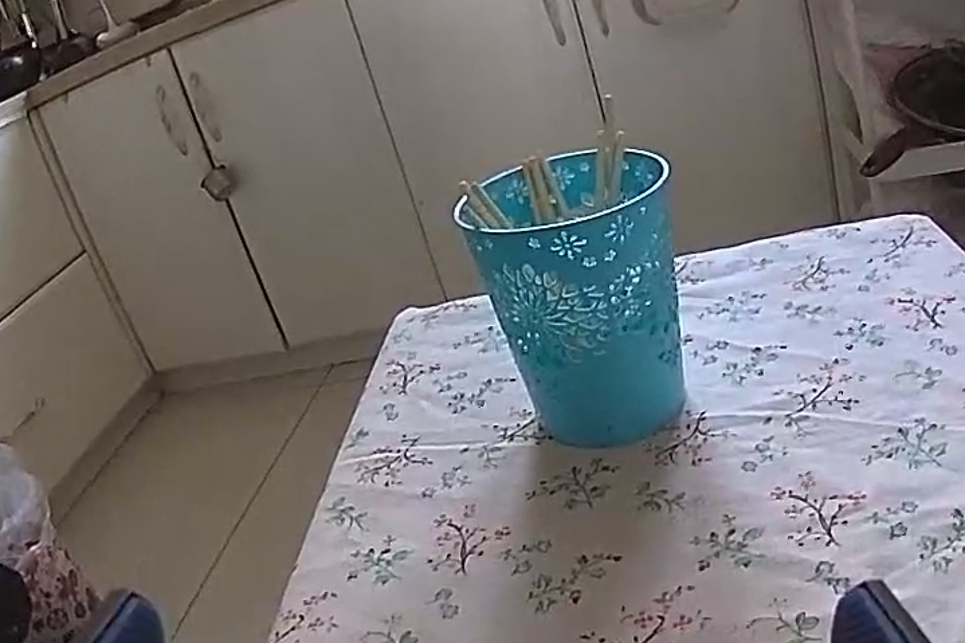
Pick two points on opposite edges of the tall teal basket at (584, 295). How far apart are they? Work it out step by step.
Real size ≈ 10.8 cm
Edge pixels: (498, 319), (676, 288)
Size in the image = √((676 - 498)² + (319 - 288)²) = 181 px
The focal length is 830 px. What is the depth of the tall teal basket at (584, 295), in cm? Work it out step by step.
Depth = focal length · real size / size in the image = 830 · 10.8 / 181 = 49.5 cm
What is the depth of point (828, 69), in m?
1.21
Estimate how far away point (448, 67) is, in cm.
132.6
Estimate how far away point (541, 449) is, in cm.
54.0
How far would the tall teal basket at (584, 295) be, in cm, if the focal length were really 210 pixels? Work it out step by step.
Depth = focal length · real size / size in the image = 210 · 10.8 / 181 = 12.5 cm
